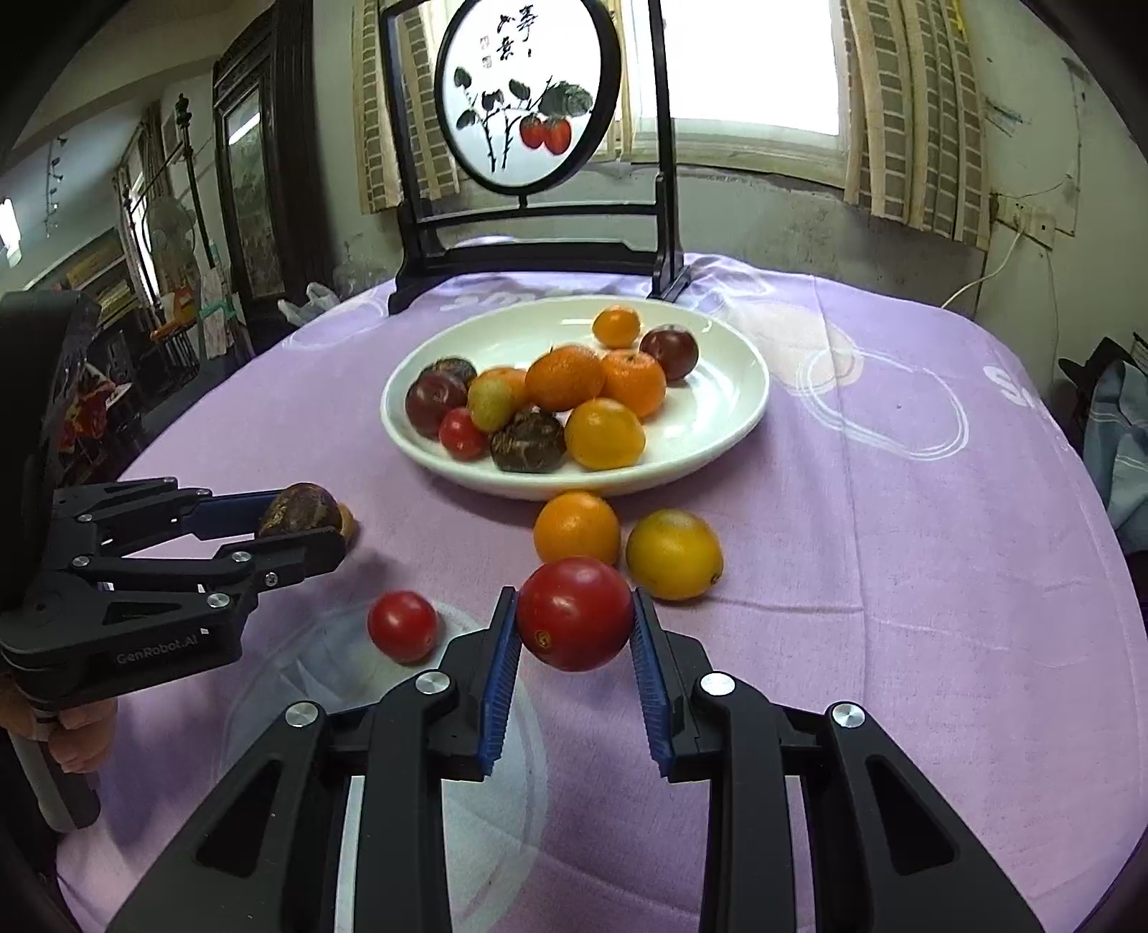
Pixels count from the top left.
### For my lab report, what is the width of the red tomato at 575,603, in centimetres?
2.9 centimetres or so.

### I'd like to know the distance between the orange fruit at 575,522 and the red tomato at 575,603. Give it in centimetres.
The distance is about 7.5 centimetres.

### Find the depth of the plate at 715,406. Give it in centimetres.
Estimated at 27.1 centimetres.

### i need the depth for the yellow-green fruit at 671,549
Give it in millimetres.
Approximately 170 millimetres.

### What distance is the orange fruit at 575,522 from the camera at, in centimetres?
The camera is 17.7 centimetres from the orange fruit at 575,522.

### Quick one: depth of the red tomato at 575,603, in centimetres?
It's roughly 10.3 centimetres from the lens.

